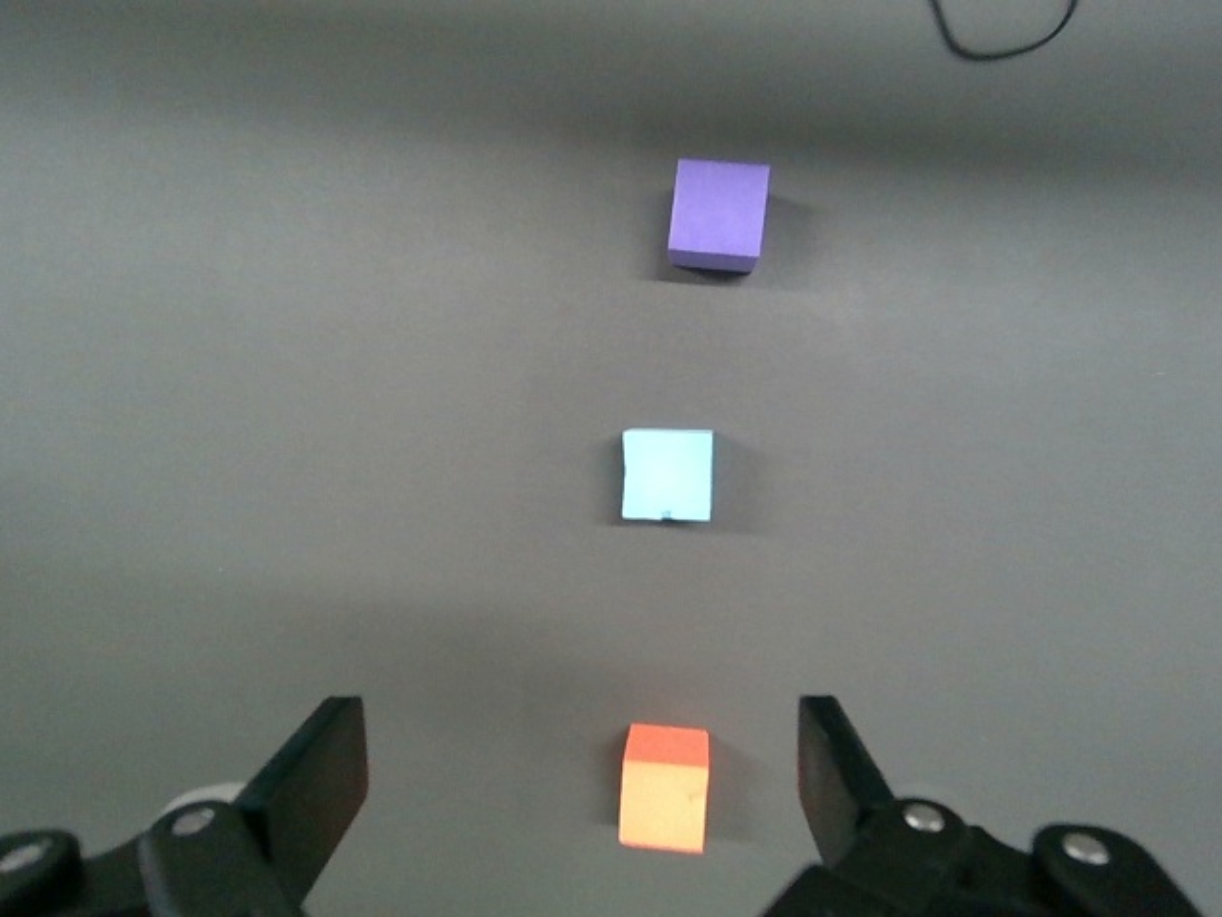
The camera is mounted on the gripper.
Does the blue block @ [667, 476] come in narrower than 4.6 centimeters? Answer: No
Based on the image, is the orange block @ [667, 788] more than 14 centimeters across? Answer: No
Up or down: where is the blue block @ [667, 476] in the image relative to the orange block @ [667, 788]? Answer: Up
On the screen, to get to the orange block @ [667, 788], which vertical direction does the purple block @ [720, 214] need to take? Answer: Down
